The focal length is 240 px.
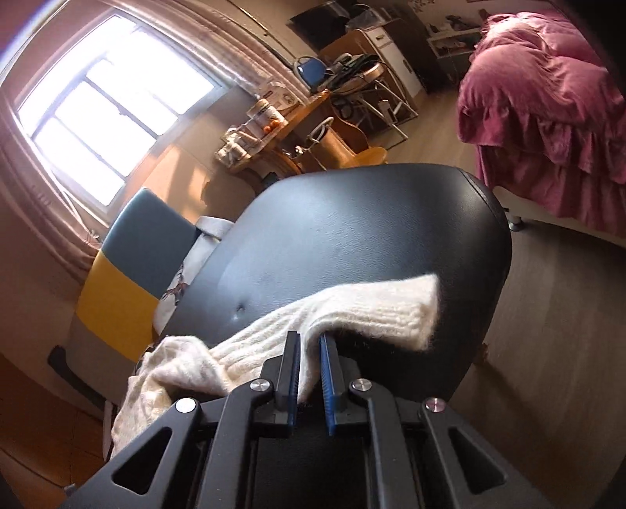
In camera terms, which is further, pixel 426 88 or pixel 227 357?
pixel 426 88

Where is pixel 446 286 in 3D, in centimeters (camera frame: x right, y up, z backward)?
(10.0, -1.0, -15.4)

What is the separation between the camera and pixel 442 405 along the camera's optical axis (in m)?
0.062

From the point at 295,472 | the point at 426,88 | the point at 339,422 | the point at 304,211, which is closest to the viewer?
the point at 339,422

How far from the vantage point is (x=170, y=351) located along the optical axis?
1.199ft

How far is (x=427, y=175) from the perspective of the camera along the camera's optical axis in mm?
224

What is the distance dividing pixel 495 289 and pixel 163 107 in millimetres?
1665

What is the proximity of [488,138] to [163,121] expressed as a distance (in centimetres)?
154.3

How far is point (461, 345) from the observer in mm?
139

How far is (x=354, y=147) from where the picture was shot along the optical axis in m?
1.093

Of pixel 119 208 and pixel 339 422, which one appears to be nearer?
pixel 339 422

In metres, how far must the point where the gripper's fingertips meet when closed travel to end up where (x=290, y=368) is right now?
0.039

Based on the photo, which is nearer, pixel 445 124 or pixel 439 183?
pixel 439 183

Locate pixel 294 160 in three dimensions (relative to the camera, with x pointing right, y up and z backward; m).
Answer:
(-0.065, 0.498, -0.988)

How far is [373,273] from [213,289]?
12.92 inches

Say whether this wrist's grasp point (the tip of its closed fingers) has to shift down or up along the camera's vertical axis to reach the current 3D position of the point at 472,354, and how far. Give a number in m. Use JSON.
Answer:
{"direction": "down", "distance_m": 0.024}

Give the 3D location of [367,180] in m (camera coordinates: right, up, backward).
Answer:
(0.077, 0.119, -0.289)

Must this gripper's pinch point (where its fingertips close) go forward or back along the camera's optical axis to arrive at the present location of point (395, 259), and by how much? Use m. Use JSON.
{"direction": "forward", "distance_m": 0.066}

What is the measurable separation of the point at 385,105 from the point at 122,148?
154.8 centimetres

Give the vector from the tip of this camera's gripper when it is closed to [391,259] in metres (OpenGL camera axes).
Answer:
(0.070, 0.048, -0.070)

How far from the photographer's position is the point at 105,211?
3.180 feet

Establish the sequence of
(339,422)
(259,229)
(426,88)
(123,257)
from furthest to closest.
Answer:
(426,88)
(123,257)
(259,229)
(339,422)

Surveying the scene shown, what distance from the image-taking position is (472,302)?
5.76 inches

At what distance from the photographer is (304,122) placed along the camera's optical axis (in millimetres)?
1035

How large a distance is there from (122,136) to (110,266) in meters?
0.789

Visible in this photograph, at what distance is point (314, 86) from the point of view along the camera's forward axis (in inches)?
46.51

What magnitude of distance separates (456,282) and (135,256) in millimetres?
1149
